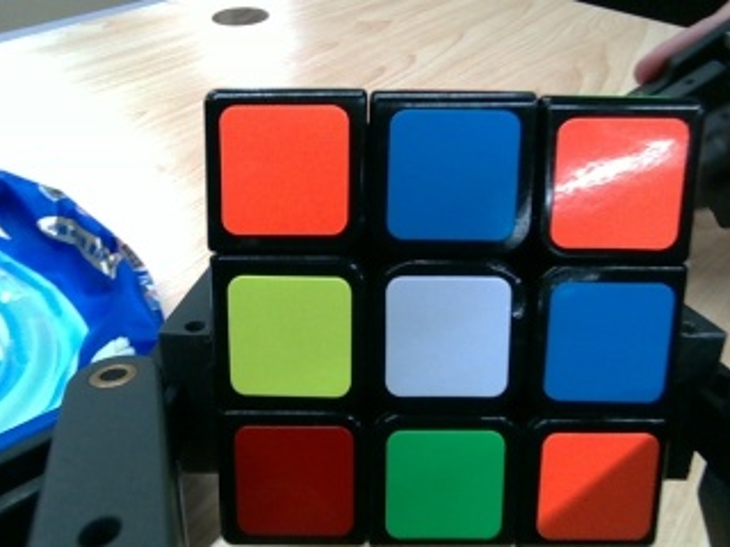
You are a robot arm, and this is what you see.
In this image, the depth of the cube at <445, 313> is roughly 6.7 cm.
The scene depth at pixel <293, 418> is 7.1 cm.
The actual distance between pixel <418, 265> and the cube at <445, 313> is close to 0.8 cm.
The real-world distance between pixel <710, 404> and pixel <692, 33> is approximately 19.4 cm.
